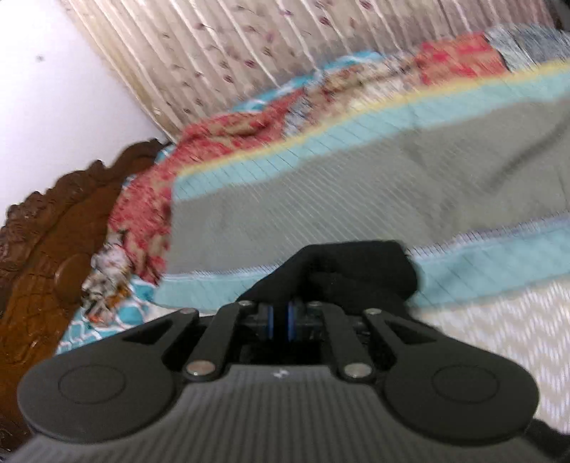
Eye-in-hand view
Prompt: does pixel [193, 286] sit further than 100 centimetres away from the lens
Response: No.

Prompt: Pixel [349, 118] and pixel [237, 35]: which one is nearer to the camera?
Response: pixel [349, 118]

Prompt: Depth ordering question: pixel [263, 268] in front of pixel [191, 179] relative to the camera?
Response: Yes.

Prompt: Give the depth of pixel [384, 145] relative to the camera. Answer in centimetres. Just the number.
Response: 38.7

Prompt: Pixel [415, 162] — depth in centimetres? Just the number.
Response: 34.2

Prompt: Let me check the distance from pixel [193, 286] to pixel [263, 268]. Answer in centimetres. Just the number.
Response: 19.9

